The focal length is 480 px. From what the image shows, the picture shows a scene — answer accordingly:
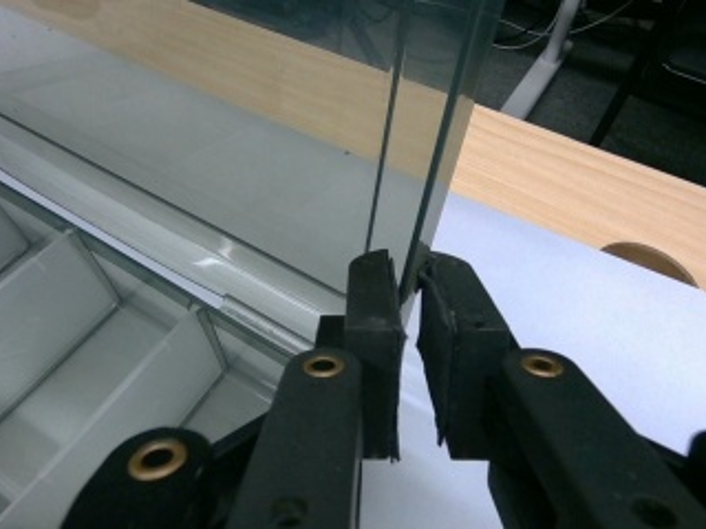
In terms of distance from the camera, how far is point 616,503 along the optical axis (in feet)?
0.150

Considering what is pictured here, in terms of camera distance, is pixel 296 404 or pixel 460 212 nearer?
pixel 296 404

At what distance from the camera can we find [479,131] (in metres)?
0.276

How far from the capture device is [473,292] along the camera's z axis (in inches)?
3.40

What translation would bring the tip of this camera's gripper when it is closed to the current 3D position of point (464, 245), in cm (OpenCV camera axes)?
(3.4, -1.4, 8.5)

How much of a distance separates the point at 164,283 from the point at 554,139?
231 millimetres

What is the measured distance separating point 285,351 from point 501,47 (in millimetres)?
1605

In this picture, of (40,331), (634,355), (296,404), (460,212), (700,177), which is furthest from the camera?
(700,177)

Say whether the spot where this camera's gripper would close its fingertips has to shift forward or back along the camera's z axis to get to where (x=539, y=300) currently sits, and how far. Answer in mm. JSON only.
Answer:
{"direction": "forward", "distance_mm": 69}

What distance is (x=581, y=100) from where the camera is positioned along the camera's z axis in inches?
53.10

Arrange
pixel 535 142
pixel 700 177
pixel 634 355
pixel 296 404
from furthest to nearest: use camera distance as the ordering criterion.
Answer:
pixel 700 177 → pixel 535 142 → pixel 634 355 → pixel 296 404

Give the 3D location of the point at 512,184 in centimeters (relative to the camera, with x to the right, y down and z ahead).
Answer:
(8.5, -4.3, 25.2)

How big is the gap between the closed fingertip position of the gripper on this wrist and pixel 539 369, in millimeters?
48

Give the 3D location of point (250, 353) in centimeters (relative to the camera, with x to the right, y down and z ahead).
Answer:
(-3.1, 2.7, 14.5)

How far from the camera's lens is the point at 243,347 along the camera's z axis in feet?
0.466

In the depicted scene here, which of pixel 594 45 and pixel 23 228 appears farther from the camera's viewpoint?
pixel 594 45

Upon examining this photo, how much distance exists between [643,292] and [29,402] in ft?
0.721

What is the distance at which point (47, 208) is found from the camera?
14.7cm

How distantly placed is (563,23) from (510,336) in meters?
1.526

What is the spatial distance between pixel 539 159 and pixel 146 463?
256 millimetres

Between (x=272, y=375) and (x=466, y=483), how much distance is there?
6.8 centimetres

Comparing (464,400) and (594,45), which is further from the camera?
(594,45)

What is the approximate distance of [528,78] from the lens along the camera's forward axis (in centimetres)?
136.0

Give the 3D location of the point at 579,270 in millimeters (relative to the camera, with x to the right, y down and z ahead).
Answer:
(91, 2, 190)

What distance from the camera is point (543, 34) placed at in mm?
1497

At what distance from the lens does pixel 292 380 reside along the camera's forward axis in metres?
0.066

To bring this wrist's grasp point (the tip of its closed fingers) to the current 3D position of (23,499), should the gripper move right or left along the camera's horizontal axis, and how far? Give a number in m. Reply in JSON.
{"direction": "left", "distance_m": 0.081}
